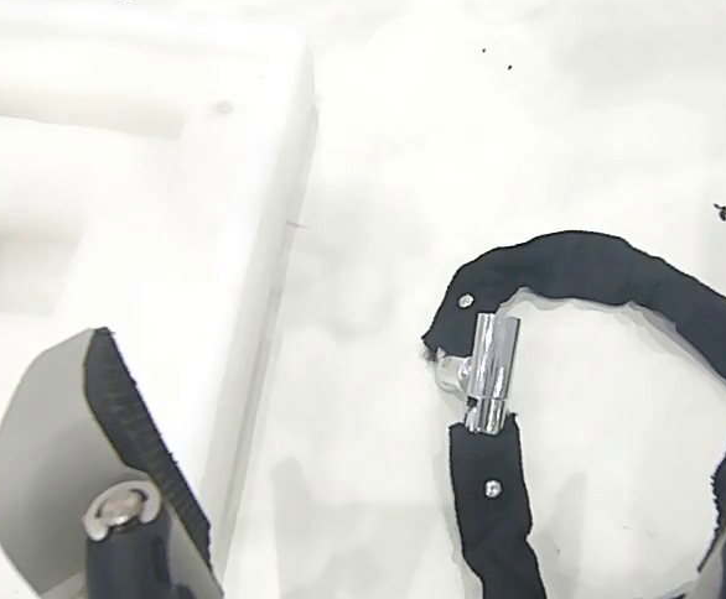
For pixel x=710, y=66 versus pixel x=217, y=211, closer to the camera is pixel x=217, y=211.
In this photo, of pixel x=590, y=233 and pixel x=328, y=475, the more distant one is pixel x=590, y=233.
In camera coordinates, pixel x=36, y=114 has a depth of 32.1 centimetres.
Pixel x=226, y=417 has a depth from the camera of 22.9 centimetres.
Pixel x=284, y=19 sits 37.9 centimetres from the camera.
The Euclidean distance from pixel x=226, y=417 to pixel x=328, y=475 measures 4.9 centimetres.
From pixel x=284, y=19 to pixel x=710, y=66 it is 27.7 centimetres.
